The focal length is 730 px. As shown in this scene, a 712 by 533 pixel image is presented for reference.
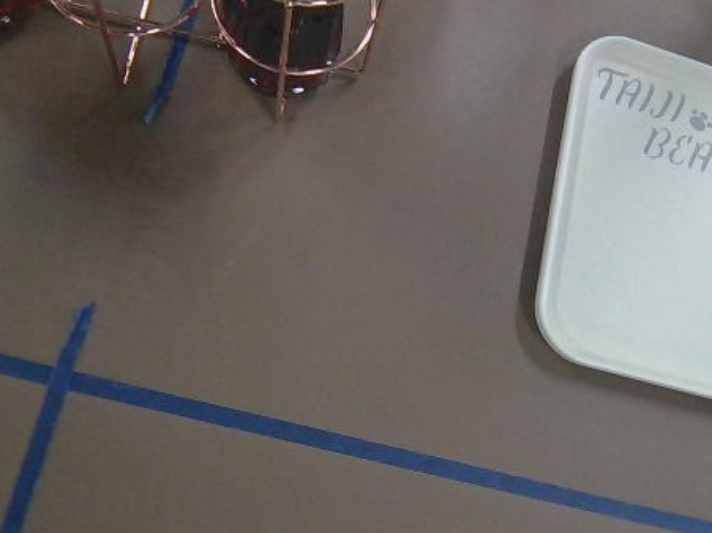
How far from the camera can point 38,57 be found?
0.429m

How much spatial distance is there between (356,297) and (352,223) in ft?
0.145

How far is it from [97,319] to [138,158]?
9.3 cm

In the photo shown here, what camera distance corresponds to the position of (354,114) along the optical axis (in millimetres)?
447

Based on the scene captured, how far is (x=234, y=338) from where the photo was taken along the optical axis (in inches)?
15.71

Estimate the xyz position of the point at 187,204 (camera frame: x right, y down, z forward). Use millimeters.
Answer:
(-94, -35, 417)

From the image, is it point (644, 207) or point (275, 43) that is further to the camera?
point (644, 207)

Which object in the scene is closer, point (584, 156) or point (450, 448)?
point (450, 448)

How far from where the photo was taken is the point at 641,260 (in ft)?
1.454

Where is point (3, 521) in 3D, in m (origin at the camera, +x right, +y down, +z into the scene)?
(-0.169, 0.123, 0.360)

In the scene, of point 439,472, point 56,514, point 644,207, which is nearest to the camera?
point 56,514

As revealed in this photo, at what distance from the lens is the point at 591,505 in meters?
0.398

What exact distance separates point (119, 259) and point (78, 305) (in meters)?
0.032

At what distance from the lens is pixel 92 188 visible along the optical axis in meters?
0.412

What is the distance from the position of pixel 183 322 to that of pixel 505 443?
188mm

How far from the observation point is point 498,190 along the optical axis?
0.446m

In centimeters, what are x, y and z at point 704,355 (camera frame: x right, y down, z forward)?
(21.1, 5.4, 43.1)

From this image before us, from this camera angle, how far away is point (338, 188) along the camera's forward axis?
0.432 meters

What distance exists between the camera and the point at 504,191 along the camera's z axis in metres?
0.446

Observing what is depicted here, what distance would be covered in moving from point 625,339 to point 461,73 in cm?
19.4

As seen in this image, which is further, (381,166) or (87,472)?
(381,166)

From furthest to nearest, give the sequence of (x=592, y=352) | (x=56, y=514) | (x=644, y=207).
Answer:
1. (x=644, y=207)
2. (x=592, y=352)
3. (x=56, y=514)

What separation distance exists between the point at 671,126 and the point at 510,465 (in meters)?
0.247
